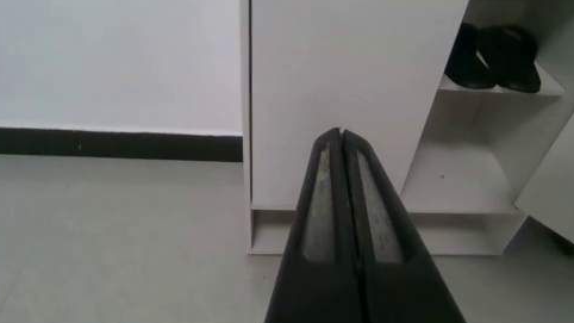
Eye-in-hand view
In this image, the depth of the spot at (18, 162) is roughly 0.89 m.
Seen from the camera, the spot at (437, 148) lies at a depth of 0.80 m.
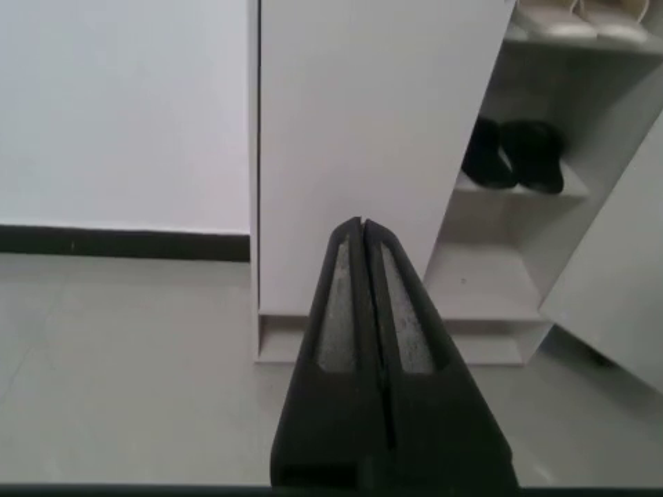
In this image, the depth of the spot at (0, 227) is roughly 0.89 m.
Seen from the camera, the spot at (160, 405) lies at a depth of 0.73 m.
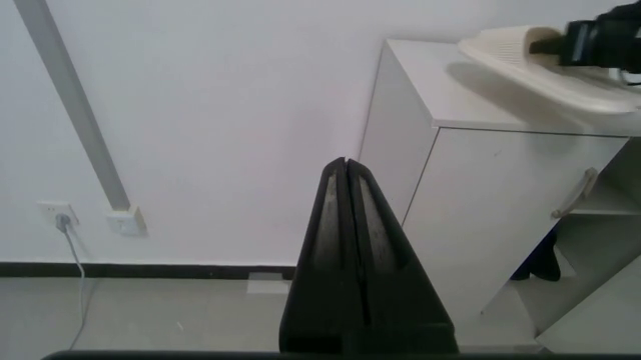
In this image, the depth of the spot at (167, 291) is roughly 0.99 m.
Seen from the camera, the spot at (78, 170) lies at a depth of 0.73 m.
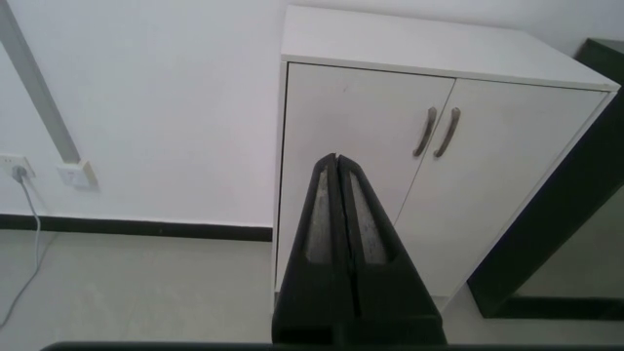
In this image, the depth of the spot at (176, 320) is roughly 0.91 m.
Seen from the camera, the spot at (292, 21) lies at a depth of 0.55 m.
